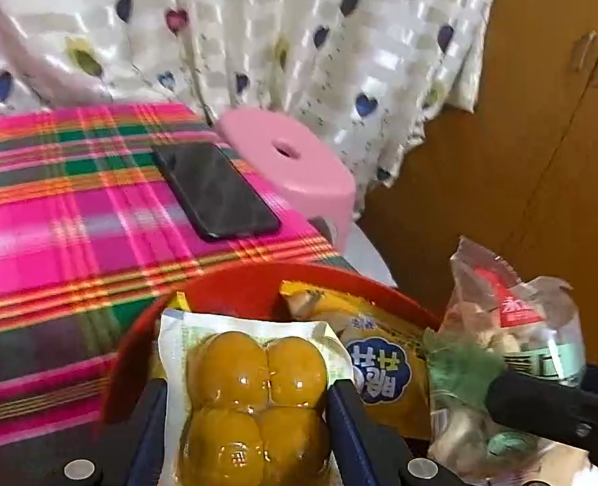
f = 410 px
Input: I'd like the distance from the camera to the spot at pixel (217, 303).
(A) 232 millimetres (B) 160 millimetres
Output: (A)
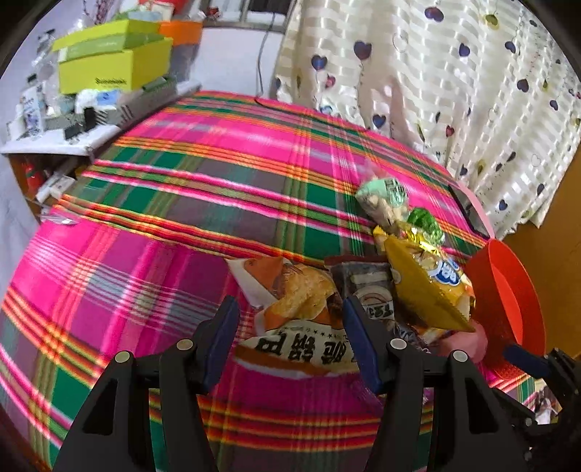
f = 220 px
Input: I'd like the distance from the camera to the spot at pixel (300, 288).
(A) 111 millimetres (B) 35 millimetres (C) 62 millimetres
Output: (A)
